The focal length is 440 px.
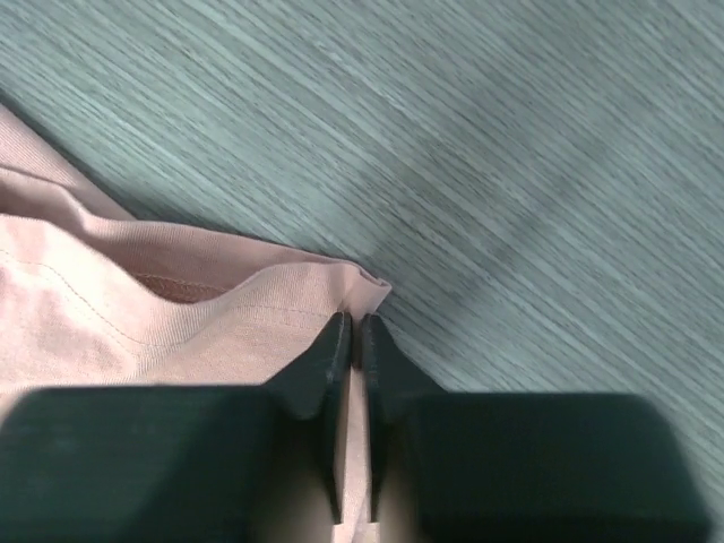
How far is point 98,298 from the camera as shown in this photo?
14.5 cm

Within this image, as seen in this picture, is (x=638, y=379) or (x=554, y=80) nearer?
(x=554, y=80)

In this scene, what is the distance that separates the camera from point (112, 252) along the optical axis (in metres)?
0.144

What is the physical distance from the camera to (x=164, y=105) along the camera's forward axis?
0.138 m

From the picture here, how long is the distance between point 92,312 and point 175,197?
0.157 ft

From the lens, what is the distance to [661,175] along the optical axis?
5.40 inches

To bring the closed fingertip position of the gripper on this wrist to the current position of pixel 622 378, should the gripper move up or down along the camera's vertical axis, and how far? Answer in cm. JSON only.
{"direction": "down", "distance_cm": 2.0}

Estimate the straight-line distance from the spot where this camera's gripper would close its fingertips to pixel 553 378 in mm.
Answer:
73

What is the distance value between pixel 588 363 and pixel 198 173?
14.7 centimetres

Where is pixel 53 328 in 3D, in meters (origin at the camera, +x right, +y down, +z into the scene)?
(-0.105, 0.020, 0.149)

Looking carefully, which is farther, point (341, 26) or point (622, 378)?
point (622, 378)

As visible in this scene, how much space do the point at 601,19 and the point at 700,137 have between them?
4.7cm

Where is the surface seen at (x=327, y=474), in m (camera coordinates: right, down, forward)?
(-0.007, 0.039, 0.084)

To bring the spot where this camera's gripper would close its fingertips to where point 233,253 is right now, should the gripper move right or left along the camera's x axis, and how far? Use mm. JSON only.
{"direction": "left", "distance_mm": 40}

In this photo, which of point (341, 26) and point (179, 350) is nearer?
point (341, 26)

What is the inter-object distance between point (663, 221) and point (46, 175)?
0.651 ft

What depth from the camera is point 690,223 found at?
0.140 metres

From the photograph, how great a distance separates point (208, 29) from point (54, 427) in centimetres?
13.2

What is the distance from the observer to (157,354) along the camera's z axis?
0.494 feet

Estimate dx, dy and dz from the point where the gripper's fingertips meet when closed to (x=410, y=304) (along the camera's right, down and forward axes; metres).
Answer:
(0.019, -0.006, 0.001)

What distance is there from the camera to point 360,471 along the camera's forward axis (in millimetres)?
165

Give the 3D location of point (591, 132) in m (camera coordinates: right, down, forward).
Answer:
(0.070, -0.042, 0.135)

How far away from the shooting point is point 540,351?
0.502 feet

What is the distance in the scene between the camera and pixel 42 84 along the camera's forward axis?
138 millimetres

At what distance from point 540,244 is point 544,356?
0.040m
